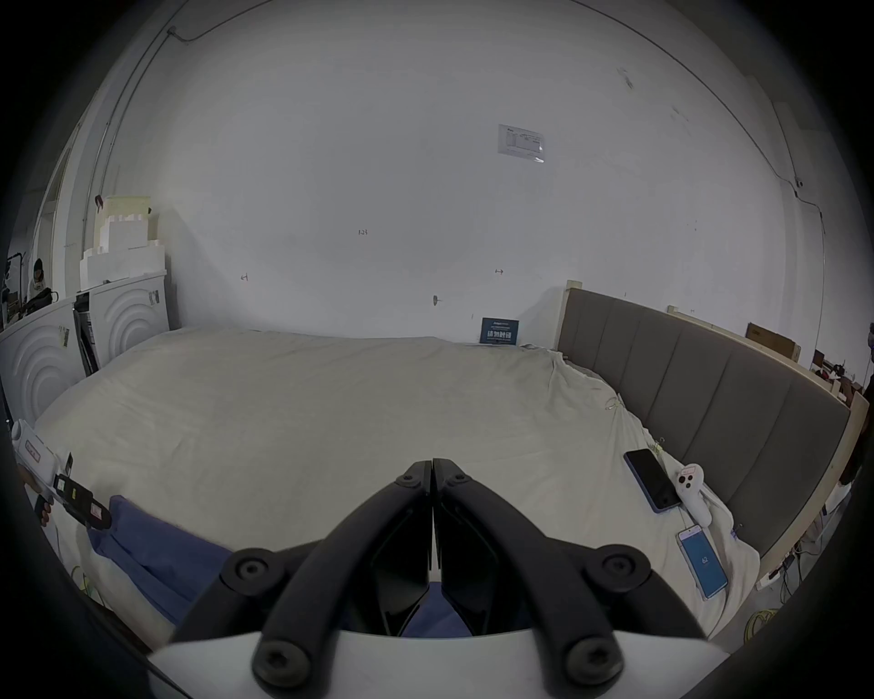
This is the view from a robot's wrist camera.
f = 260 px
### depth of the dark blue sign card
1187 millimetres

